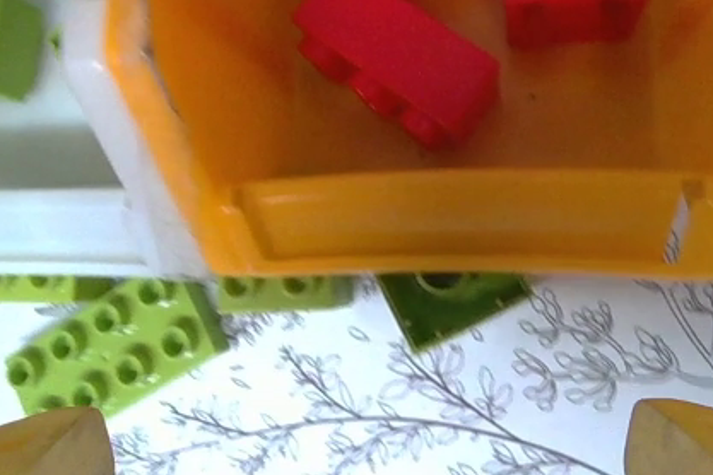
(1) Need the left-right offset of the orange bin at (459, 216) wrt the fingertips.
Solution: Right by 2.0 centimetres
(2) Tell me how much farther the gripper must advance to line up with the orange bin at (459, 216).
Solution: 5.5 centimetres
